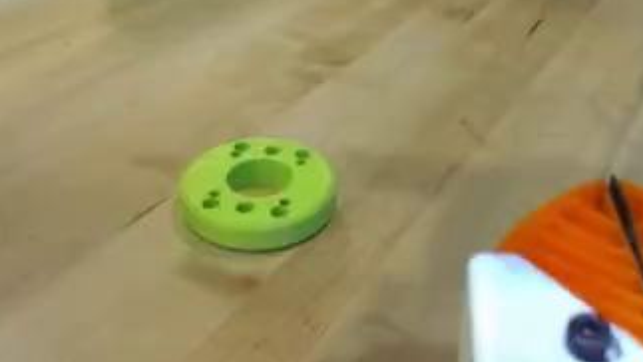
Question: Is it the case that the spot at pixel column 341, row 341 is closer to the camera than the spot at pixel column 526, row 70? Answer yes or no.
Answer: Yes.

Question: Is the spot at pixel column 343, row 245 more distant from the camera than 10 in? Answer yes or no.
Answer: Yes.

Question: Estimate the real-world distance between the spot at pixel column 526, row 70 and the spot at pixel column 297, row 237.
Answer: Around 11.3 in.

